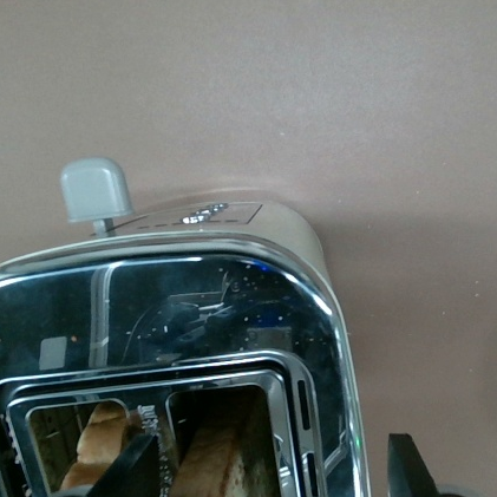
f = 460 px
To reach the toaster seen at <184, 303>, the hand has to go left.
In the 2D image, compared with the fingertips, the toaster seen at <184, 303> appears higher.
